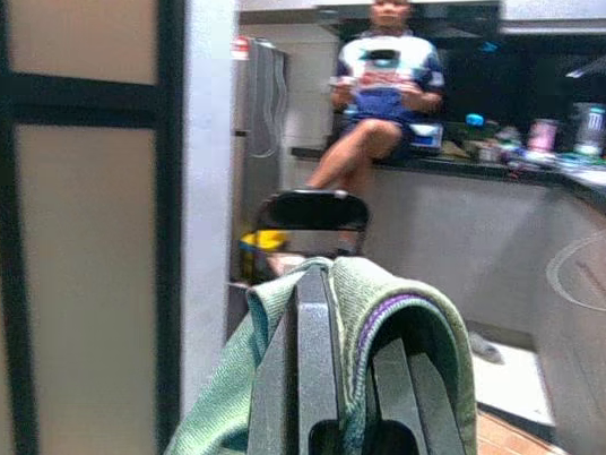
Question: What distance separates the point at (380, 454) from the camera? I need it in meters.
Answer: Approximately 0.071 m

Question: What distance separates the point at (10, 159) from the camera? I need it in meters.
Answer: Approximately 0.794 m

Question: What distance separates the point at (24, 40) from the camera? I need it in meters.
Answer: Approximately 0.759 m

Question: What distance separates the point at (448, 377) from the camera? I need it in meters.
Answer: Approximately 0.086 m

Question: What distance separates the point at (431, 307) from the camera? I need it in meters.
Answer: Approximately 0.079 m

Question: What distance separates the point at (265, 385) from the camera? I need it in meters.
Answer: Approximately 0.074 m

Question: Between the point at (265, 385) and the point at (448, 377), what's the distance? I need it in meters.
Answer: Approximately 0.034 m

Question: From where this photo was taken, how far away is the point at (49, 41)? I need it in meters.
Answer: Approximately 0.781 m

